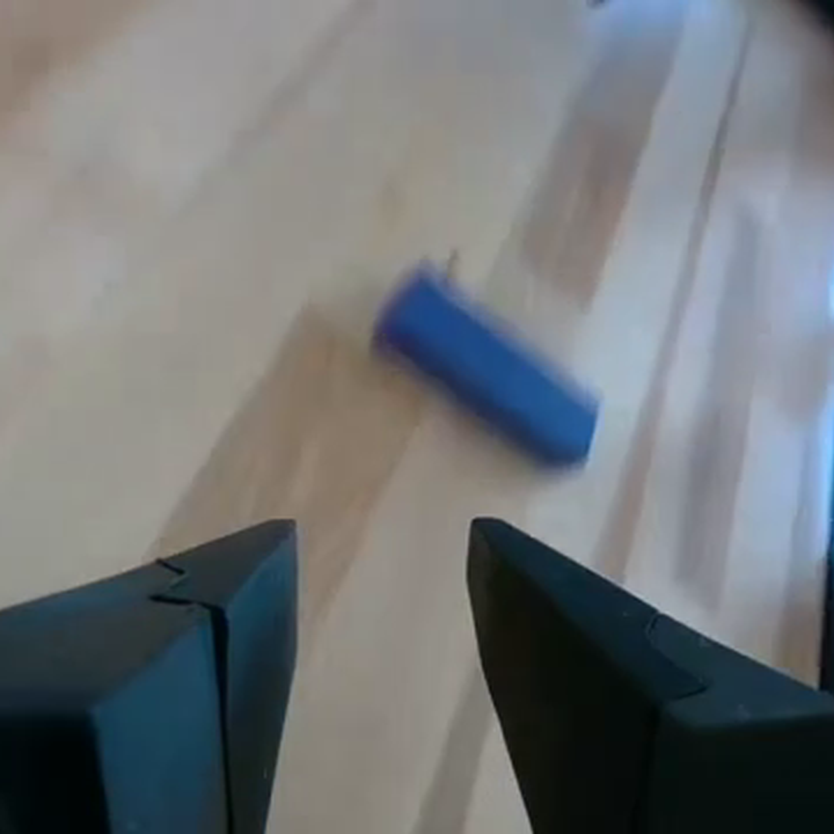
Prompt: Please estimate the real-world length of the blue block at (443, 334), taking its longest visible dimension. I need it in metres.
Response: 0.077

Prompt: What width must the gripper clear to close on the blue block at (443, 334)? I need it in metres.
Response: 0.025

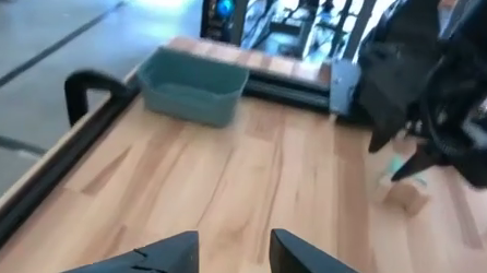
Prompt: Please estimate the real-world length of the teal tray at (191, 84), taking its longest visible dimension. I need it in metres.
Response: 0.158

